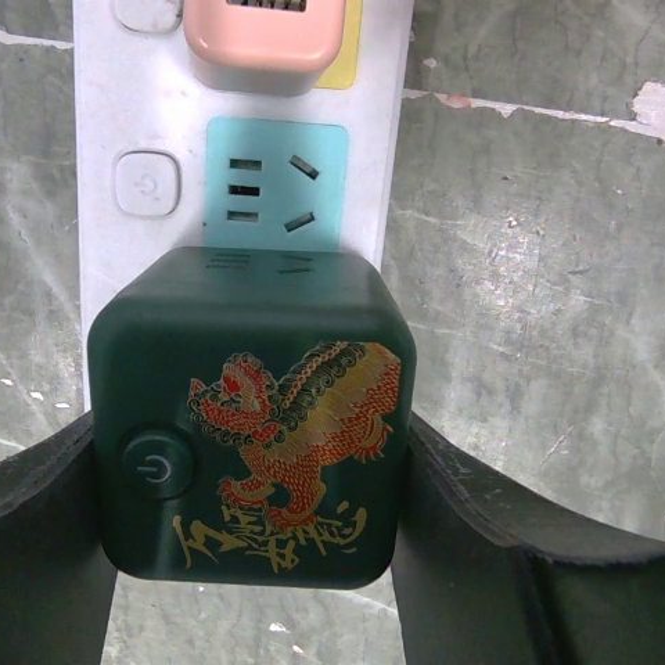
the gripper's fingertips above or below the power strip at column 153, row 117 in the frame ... below
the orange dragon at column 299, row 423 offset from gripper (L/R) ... right 0.9 cm
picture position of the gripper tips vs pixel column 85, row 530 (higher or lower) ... higher
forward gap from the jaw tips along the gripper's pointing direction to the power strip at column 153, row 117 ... 4.9 cm
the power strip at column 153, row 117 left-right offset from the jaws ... left 2.6 cm
